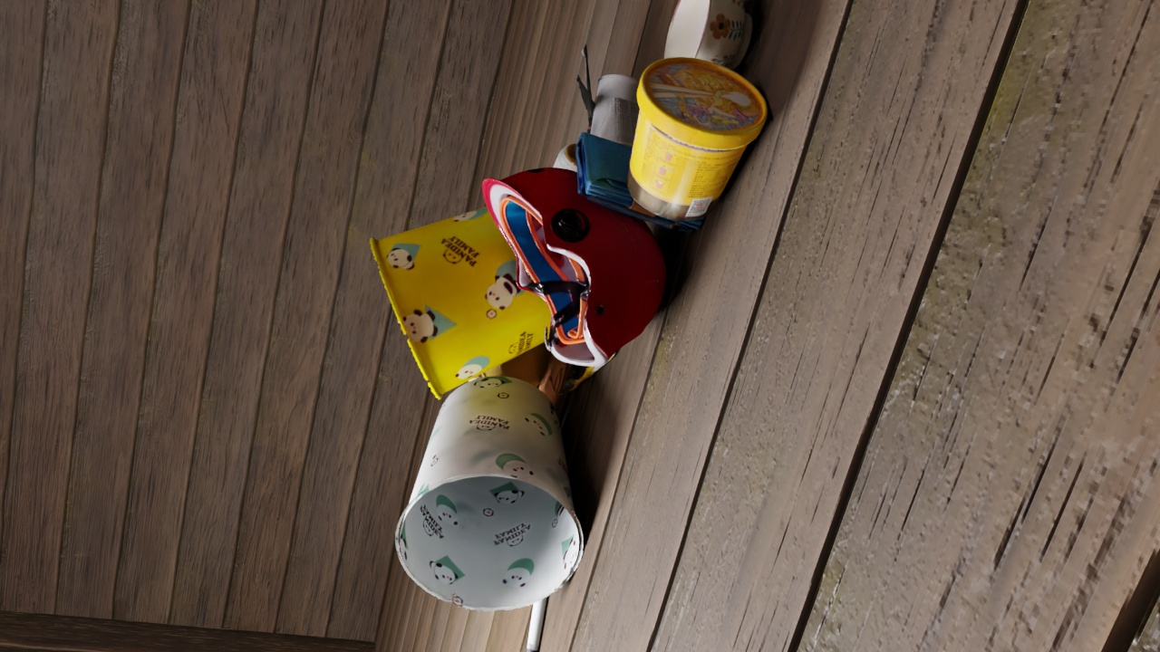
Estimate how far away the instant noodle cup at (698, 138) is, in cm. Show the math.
Opposite edges: (695, 57), (695, 219)
True size ≈ 15.3 cm
Apparent size = 219 - 57 = 162 px
Focal length ≈ 830 px
Distance = focal length * true size / apparent size = 830 * 15.3 / 162 = 78.4 cm
